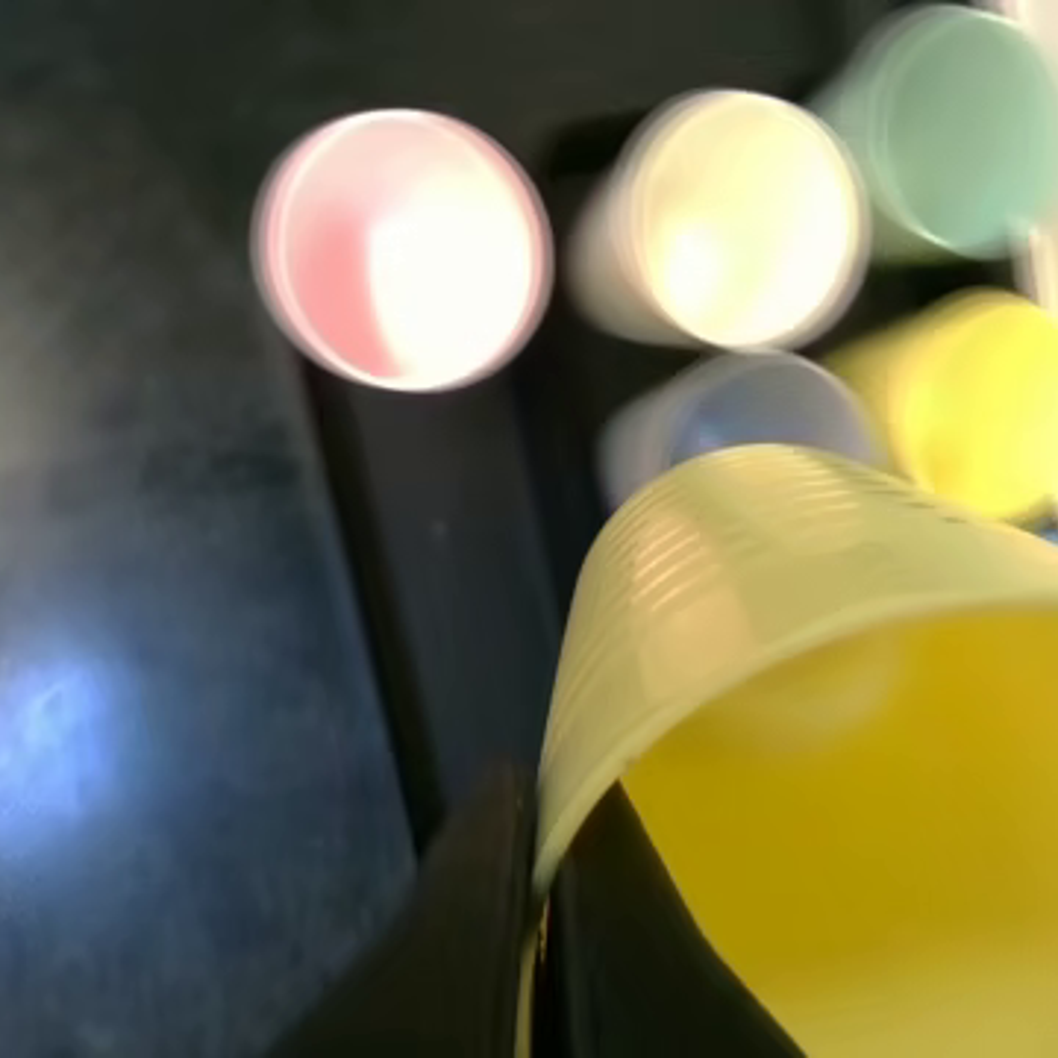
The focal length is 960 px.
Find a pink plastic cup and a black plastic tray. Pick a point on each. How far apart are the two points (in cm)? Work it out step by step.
Pink plastic cup: pixel (404, 254), depth ≈ 27.1 cm
Black plastic tray: pixel (456, 559), depth ≈ 35.3 cm
Offset across the image ≈ 9.0 cm
Depth offset = 35.3 - 27.1 = 8.2 cm
Distance = √(offset across the image² + depth offset²) = √(9.0² + 8.2²) = 12.2 cm
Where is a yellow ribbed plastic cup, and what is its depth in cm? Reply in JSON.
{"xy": [953, 768], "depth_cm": 12.8}
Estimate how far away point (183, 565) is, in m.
0.33
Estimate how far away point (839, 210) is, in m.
0.29
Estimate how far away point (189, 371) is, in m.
0.33
